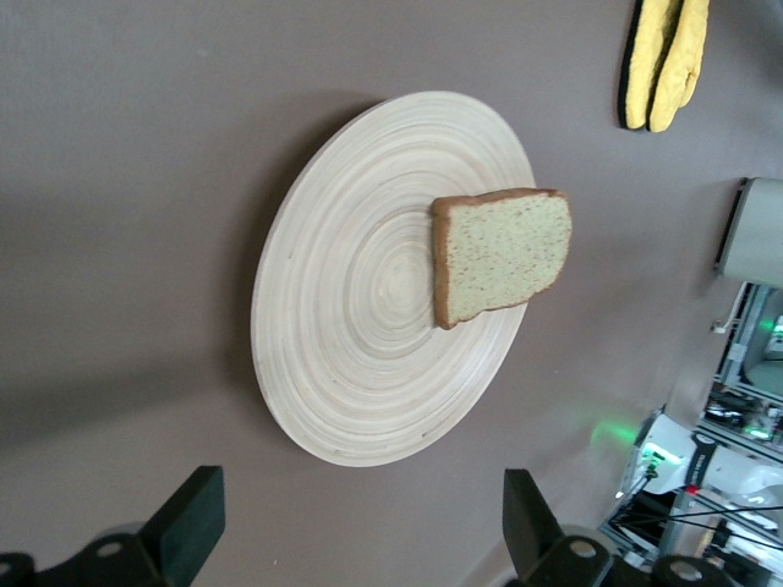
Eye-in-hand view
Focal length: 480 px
Seen from my wrist camera, is the bread at (502, 241) above or below my line, and how far? Answer in centimeters.
9.0cm up
Check whether the bread at (502, 241) lies right of the TCP.
yep
After going 48cm forward, am I still short of the round pale wooden plate at (362, 379)?
nope
